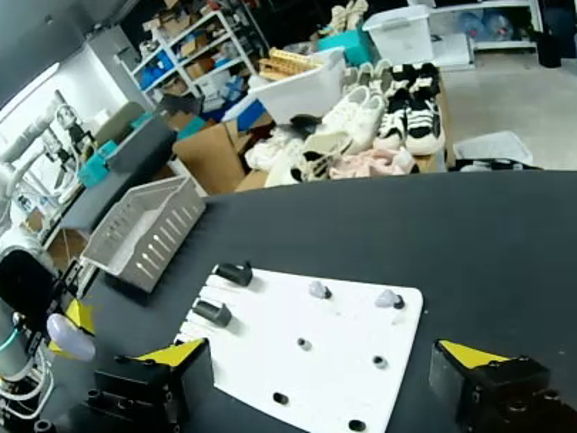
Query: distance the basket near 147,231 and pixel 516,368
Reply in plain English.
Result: Approximately 54.0 cm.
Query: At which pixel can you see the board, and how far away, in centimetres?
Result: 304,353, 27.4 cm
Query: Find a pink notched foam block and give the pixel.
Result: I can't find the pink notched foam block in this picture.
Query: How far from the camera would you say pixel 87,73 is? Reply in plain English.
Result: 371.3 cm, roughly.
